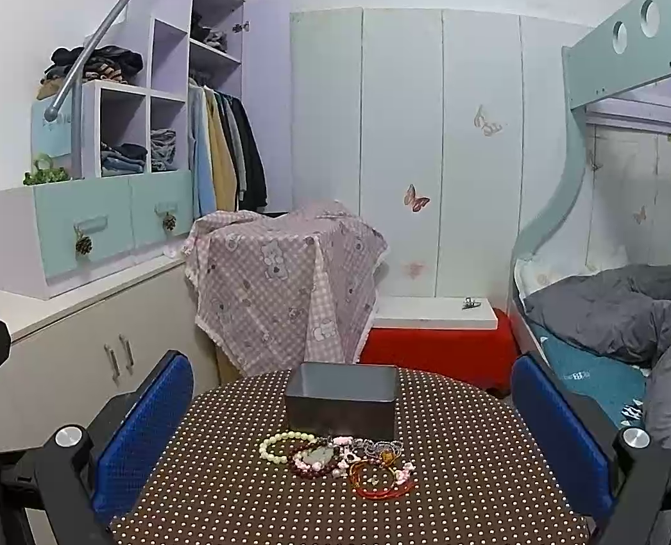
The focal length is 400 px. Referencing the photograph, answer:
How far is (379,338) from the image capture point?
1.702 meters

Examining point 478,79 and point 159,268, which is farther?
point 478,79

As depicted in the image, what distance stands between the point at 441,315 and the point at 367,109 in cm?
103.2

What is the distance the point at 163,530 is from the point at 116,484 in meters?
0.373

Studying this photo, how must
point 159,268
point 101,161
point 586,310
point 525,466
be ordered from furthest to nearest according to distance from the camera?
point 586,310, point 159,268, point 101,161, point 525,466

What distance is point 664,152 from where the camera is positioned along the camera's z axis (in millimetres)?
1480

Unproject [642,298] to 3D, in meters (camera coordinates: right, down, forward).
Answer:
(1.183, 0.125, 1.202)

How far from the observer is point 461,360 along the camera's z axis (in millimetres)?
1650

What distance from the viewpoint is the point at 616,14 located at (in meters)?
0.900

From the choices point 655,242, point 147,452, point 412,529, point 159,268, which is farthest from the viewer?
point 655,242

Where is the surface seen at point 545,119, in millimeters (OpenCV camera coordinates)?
(1012, -725, 1620)

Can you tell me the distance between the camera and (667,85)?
4.099 feet

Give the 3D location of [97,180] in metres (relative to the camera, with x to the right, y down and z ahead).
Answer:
(-0.688, -0.252, 0.976)

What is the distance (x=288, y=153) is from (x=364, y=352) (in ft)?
3.297

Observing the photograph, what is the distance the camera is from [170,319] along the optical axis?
4.028 feet

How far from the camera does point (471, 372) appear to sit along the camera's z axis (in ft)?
5.428

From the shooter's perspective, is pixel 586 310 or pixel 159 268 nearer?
pixel 159 268

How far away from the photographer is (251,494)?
0.398 metres

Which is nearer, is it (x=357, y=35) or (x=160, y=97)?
(x=160, y=97)

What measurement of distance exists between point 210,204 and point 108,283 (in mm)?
593

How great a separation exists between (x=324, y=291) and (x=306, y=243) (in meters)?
0.160

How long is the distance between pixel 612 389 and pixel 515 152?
1204 mm

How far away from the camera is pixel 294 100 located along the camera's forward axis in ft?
6.105
